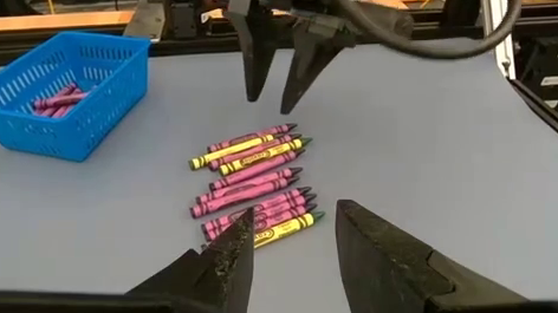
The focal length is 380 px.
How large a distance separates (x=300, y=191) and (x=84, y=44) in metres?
0.29

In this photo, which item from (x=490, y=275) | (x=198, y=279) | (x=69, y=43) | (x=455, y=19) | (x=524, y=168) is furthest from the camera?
(x=455, y=19)

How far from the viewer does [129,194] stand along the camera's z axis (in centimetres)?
29.9

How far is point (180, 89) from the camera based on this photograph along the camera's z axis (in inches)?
16.56

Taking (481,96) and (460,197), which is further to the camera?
(481,96)

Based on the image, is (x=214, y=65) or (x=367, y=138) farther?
(x=214, y=65)

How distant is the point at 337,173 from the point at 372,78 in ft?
0.55

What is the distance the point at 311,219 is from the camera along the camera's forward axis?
27.9 centimetres

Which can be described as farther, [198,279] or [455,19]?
[455,19]

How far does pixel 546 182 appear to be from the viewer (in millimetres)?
327

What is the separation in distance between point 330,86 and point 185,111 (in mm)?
161

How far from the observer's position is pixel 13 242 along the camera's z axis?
0.26 meters

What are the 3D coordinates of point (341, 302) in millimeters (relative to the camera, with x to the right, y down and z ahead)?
(38, 90, 238)

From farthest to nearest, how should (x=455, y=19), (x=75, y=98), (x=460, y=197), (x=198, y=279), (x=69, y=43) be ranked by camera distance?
(x=455, y=19), (x=69, y=43), (x=75, y=98), (x=460, y=197), (x=198, y=279)

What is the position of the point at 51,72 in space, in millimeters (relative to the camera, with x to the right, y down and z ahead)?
(-243, -90, 388)

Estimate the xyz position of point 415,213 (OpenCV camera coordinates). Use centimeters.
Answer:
(10.2, 4.2, 29.5)

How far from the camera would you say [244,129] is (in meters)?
0.37

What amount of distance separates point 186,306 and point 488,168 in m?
0.35

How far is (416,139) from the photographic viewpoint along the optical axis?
1.190 feet

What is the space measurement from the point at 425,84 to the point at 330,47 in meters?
0.18

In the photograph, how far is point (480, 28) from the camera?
0.51 meters

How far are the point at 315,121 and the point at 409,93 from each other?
117 mm

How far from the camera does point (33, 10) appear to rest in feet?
6.04
